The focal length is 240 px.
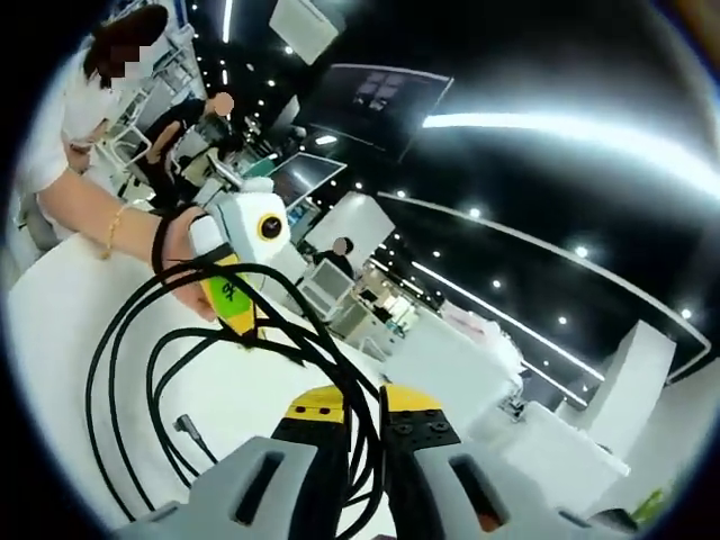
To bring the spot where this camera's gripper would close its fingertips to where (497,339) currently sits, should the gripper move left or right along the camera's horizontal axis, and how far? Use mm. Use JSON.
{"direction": "right", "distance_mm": 350}

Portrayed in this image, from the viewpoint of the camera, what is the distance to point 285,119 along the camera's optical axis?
4.213ft

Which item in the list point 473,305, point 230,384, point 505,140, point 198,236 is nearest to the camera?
point 198,236

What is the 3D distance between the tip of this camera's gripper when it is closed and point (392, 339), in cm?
290.1

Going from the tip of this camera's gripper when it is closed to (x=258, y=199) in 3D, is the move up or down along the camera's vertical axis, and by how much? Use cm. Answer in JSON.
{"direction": "up", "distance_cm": 12.2}

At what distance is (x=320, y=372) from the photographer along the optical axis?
444mm

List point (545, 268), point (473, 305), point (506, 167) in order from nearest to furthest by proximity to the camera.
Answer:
point (506, 167) < point (545, 268) < point (473, 305)

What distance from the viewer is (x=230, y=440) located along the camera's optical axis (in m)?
0.14

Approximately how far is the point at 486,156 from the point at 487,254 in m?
2.05

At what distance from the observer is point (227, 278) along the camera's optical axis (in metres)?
0.10

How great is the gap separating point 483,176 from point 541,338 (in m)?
3.65

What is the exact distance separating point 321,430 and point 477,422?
0.72 metres

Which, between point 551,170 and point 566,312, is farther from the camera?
point 566,312

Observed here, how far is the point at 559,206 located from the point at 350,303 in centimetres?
336.5

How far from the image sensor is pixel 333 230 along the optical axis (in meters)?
5.00

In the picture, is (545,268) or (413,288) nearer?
(545,268)

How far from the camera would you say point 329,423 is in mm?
70

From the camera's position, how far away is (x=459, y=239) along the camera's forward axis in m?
4.34

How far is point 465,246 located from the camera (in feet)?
14.37

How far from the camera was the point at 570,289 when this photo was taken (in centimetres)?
272.5

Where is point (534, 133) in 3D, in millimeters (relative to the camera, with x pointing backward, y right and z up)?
(-1621, 1568, 1338)

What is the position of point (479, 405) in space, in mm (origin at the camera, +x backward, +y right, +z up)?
(-539, 297, -375)

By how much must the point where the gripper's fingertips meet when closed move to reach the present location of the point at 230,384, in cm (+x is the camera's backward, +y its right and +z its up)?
(-8.6, -17.5, -7.4)

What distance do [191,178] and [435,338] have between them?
2.43 metres

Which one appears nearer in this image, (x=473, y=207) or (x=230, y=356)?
(x=230, y=356)

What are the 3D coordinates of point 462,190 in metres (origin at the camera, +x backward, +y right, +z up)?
(-3.221, 1.331, 1.194)

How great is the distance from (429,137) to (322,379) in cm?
327.8
